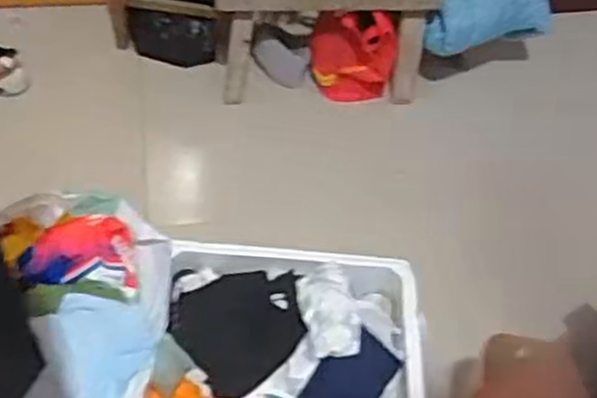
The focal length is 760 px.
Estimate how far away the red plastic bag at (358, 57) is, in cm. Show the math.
Edges: (352, 11), (352, 103)
Actual span ~ 21.7 cm
Span in pixels = 103 - 11 = 92 px
Depth = focal length * actual span / span in pixels = 760 * 21.7 / 92 = 179.3 cm
